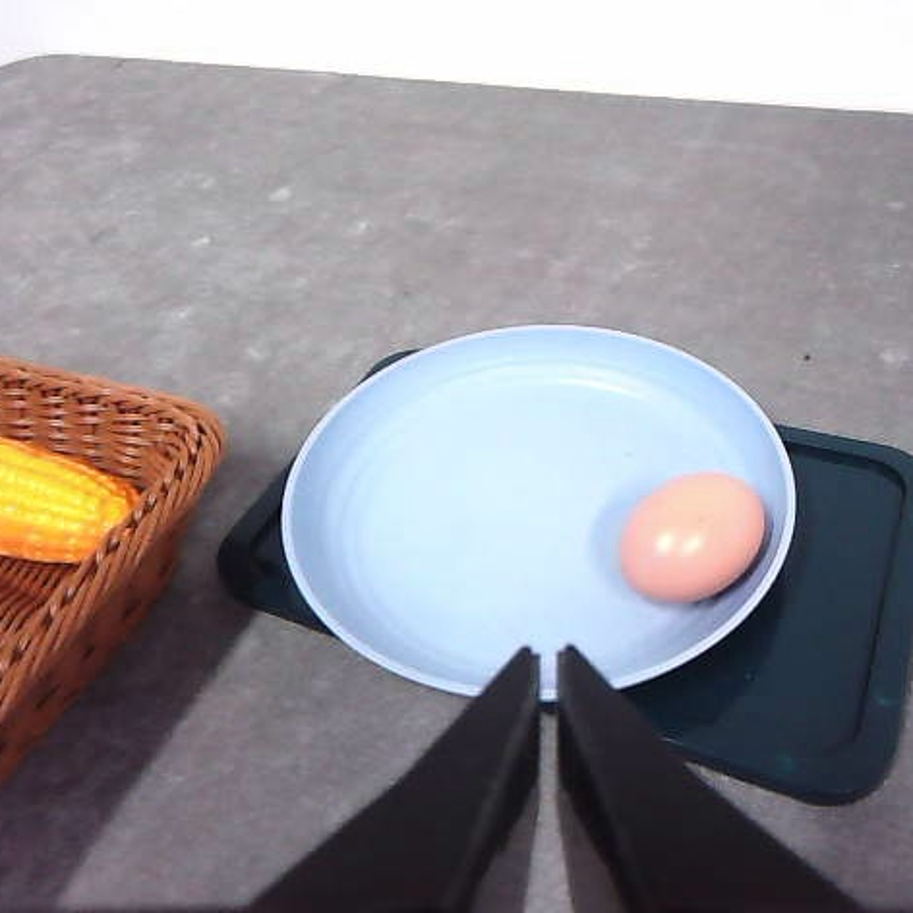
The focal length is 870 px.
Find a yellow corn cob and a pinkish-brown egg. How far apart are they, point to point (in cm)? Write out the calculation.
Yellow corn cob: at (6, 494), depth ≈ 33.0 cm
Pinkish-brown egg: at (693, 534), depth ≈ 30.1 cm
Offset in the image plane ≈ 25.4 cm
Depth offset = 33.0 - 30.1 = 2.9 cm
Total distance = √(offset in the image plane² + depth offset²) = √(25.4² + 2.9²) = 25.6 cm
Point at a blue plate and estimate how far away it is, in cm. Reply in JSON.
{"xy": [469, 503], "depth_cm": 36.5}
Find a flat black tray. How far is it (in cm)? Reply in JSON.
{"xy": [855, 600], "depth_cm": 32.4}
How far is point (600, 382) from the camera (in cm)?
40.3
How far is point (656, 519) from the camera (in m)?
0.308
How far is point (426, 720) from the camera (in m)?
0.306
